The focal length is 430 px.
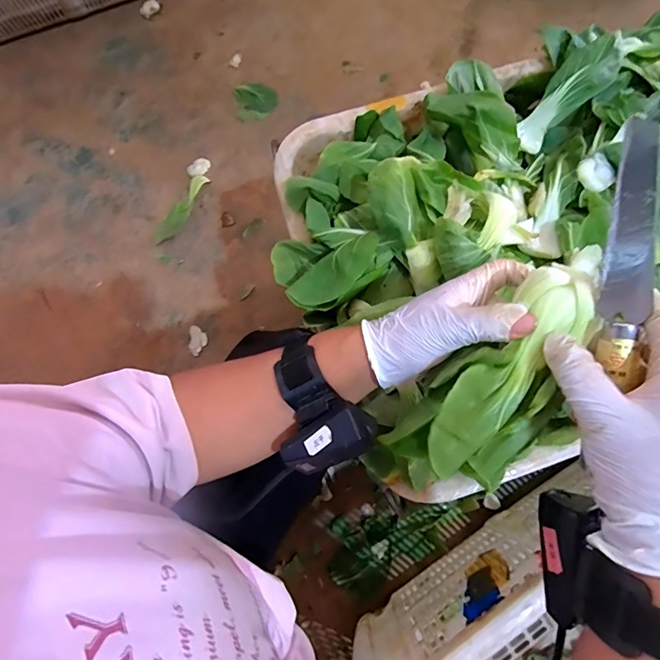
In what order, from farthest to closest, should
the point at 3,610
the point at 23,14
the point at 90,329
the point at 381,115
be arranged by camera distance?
the point at 23,14 > the point at 90,329 > the point at 381,115 > the point at 3,610

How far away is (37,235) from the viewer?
2.924 ft

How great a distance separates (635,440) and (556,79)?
46.1 cm

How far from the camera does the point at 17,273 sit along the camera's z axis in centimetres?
85.6

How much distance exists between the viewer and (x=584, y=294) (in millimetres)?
252

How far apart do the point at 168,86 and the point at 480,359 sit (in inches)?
41.04

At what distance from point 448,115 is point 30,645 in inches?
21.43

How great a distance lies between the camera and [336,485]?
768mm

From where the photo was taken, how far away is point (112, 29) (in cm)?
105.6

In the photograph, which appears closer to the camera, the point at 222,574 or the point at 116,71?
the point at 222,574

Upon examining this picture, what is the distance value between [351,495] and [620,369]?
0.605m

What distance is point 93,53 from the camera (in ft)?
3.279

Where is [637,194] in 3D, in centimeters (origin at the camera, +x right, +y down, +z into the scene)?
(16.8, -7.4, 22.9)

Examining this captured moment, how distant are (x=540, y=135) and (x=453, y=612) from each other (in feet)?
1.875

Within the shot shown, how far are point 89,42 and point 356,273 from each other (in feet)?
3.665

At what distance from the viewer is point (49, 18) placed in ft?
3.194

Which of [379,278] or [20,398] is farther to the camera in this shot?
[379,278]

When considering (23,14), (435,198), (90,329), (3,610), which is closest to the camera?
(3,610)

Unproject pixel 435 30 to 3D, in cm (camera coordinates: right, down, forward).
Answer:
(25.6, -72.6, 100.3)

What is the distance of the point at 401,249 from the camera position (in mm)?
418

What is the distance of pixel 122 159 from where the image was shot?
3.042 ft

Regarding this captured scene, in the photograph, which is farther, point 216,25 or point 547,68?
point 216,25

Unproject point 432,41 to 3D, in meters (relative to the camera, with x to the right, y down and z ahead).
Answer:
(0.246, -0.695, 0.997)
